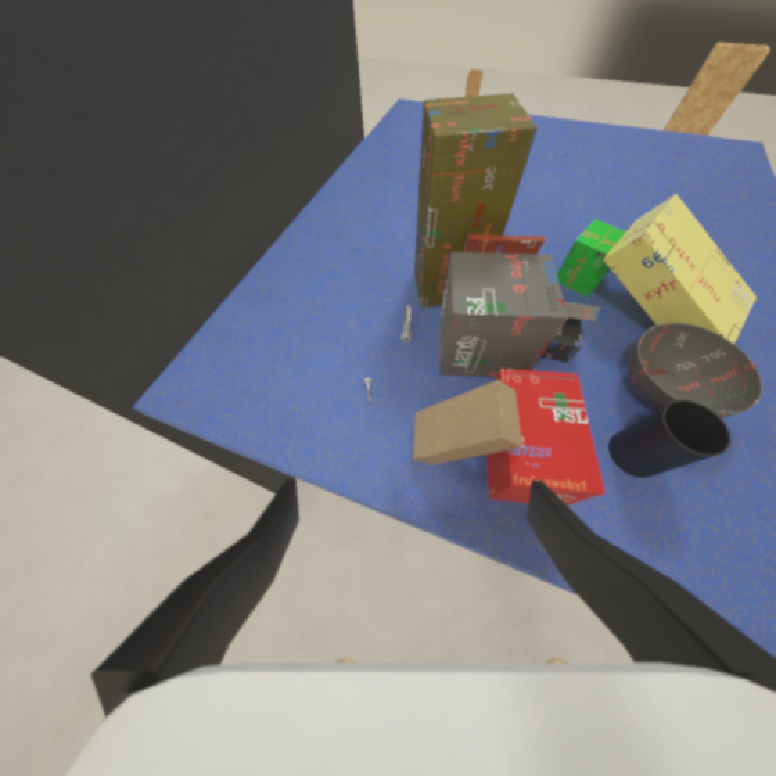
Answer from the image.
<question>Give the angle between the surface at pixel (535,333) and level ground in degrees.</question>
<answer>90 deg</answer>
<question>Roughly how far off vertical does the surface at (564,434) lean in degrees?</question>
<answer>90 deg</answer>
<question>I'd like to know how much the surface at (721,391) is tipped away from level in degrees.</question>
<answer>55 deg</answer>
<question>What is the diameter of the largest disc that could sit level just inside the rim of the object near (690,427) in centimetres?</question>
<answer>5.1 cm</answer>
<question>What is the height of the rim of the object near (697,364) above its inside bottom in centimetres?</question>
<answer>5.2 cm</answer>
